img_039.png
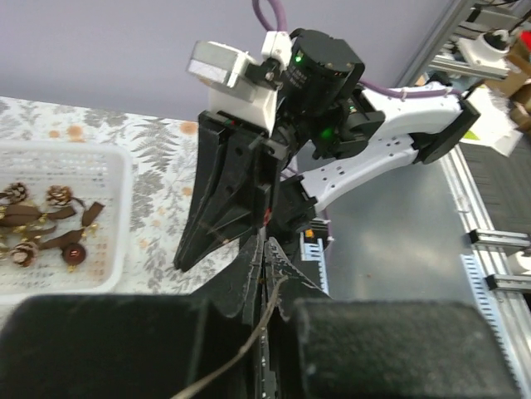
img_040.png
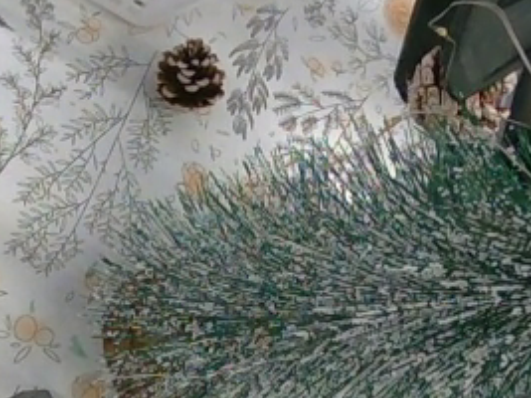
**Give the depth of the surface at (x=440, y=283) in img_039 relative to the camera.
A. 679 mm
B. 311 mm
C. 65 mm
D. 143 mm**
A

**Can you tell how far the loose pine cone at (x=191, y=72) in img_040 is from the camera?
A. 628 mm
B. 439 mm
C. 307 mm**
B

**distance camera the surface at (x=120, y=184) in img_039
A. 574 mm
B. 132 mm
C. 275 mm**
A

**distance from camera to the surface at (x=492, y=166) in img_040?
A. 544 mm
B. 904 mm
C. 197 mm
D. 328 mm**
C

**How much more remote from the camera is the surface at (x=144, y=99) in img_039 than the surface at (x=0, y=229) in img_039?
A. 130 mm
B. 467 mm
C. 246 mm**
C

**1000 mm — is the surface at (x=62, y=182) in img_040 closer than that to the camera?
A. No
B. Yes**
B

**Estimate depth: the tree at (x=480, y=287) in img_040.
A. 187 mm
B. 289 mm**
A

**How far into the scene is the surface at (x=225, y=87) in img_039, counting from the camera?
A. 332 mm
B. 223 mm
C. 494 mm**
B

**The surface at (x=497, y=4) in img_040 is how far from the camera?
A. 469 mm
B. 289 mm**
B

